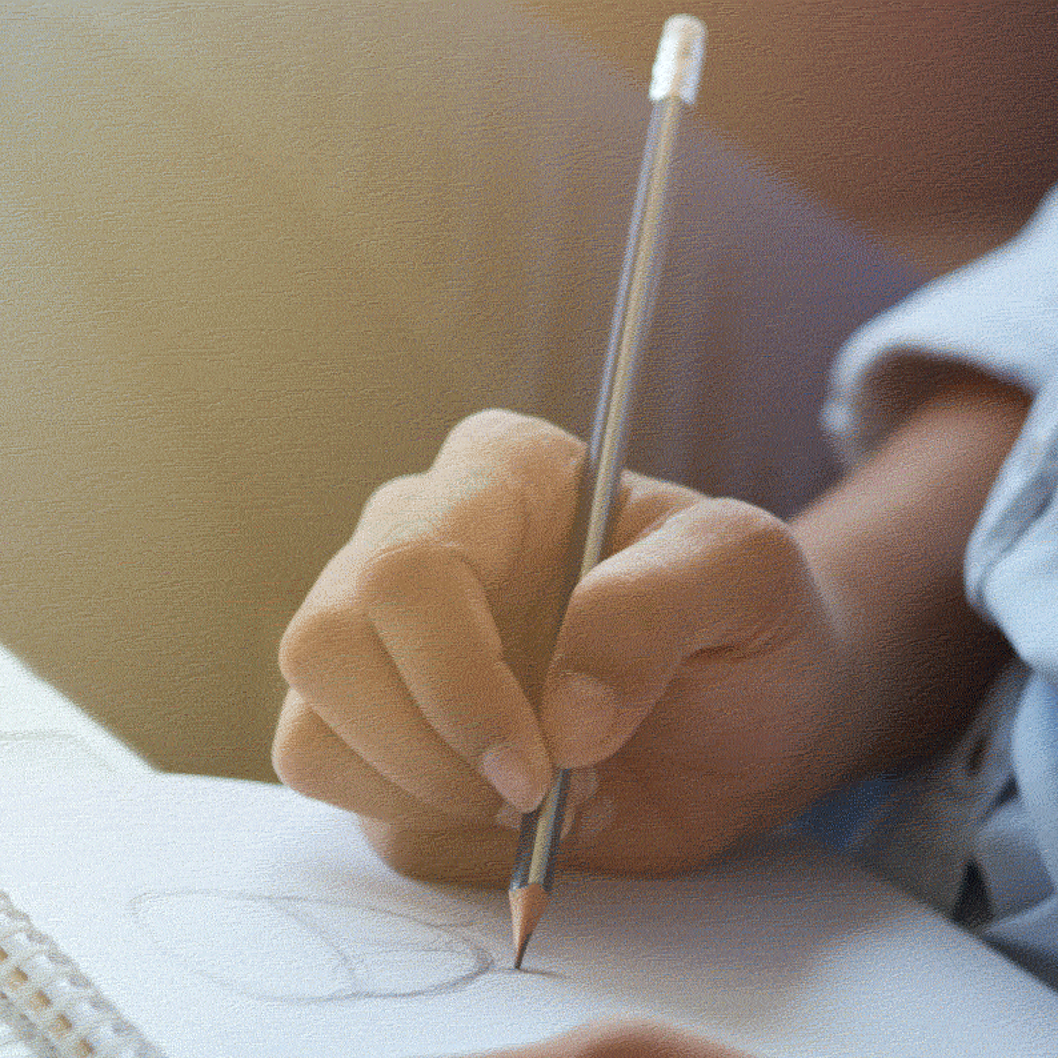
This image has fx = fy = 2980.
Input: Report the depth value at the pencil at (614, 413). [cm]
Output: Around 54.9 centimetres.
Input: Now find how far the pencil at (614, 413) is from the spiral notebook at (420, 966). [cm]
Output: ~11.4 centimetres
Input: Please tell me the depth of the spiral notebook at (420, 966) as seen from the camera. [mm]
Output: 506 millimetres from the camera.
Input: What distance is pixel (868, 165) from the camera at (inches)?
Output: It's about 31.2 inches away.
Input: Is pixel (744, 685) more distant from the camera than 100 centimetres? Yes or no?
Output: No
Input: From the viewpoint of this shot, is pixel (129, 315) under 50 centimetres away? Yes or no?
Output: No
